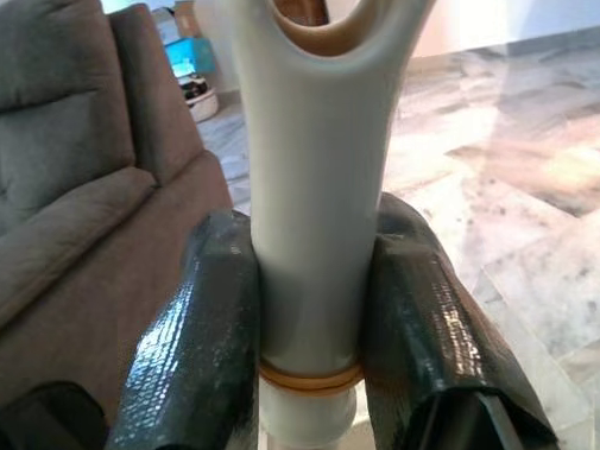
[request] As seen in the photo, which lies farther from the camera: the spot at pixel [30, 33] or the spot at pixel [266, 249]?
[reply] spot at pixel [30, 33]
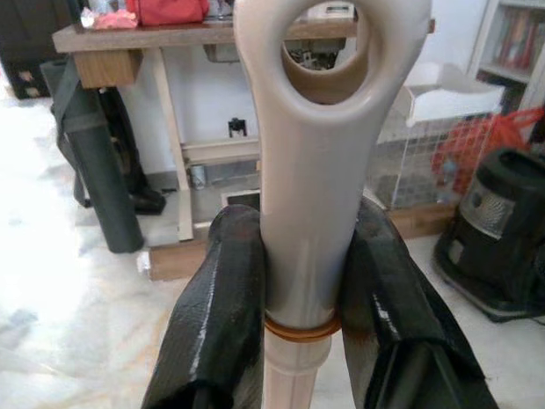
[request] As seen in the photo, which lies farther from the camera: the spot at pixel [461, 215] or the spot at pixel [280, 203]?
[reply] spot at pixel [461, 215]
